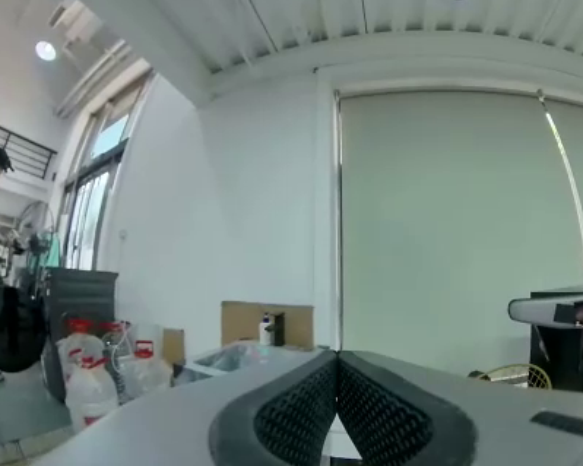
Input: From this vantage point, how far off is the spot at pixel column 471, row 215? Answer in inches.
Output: 39.5 inches
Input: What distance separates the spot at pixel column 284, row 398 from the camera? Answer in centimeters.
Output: 6.9 centimeters
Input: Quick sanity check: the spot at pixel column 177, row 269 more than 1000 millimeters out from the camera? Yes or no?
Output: Yes
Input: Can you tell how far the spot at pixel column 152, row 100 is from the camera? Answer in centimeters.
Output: 231.1 centimeters
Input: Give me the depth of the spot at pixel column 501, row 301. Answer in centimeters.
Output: 84.7 centimeters
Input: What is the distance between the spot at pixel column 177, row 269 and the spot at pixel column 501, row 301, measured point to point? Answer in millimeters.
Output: 2160 millimeters
